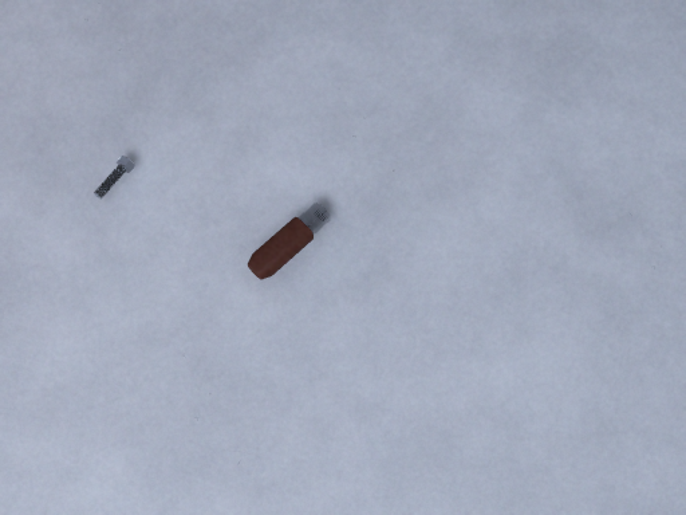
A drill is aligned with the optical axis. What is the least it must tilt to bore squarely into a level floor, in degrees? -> 22 deg
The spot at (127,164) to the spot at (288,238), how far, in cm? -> 10.6 cm
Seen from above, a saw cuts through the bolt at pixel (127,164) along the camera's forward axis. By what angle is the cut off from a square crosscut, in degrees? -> 56 deg
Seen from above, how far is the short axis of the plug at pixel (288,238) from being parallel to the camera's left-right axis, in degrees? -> 42 deg
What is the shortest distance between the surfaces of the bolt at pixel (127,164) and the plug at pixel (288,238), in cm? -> 9.0 cm
